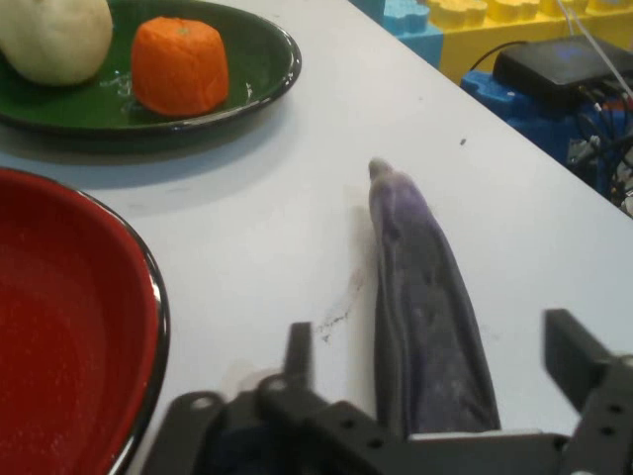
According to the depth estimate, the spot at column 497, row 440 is 10.7cm from the camera.
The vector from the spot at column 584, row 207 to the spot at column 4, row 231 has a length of 30.7cm.
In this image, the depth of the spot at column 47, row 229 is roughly 26.9cm.
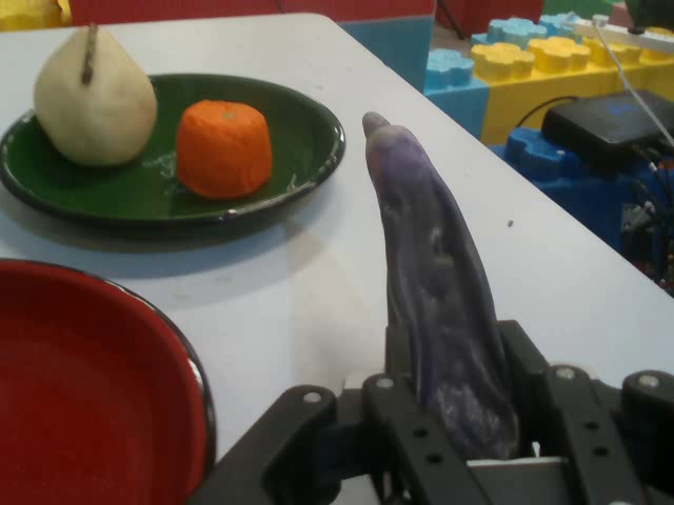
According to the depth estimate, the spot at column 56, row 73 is 39.8cm from the camera.
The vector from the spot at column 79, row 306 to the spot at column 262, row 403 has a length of 9.4cm.
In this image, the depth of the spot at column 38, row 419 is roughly 26.4cm.
